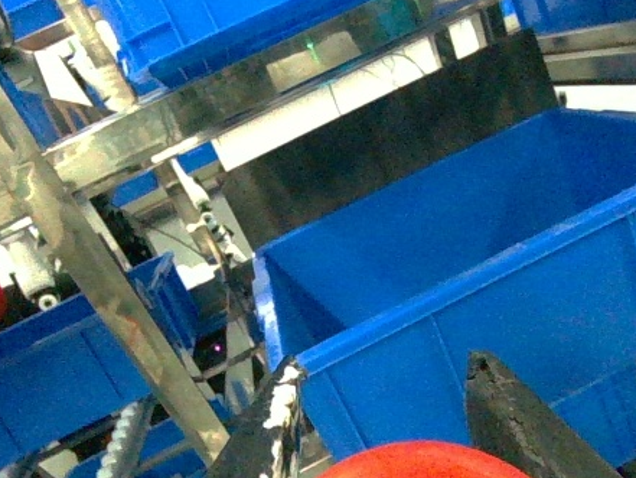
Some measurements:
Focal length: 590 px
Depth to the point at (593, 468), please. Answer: about 65 millimeters
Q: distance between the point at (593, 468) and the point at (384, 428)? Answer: about 405 millimeters
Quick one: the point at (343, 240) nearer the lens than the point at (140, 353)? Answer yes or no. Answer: no
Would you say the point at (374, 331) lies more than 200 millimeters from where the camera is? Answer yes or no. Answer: yes
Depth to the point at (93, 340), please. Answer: about 940 millimeters
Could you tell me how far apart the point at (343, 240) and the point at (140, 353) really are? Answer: about 328 millimeters
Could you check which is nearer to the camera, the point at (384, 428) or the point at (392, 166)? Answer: the point at (384, 428)
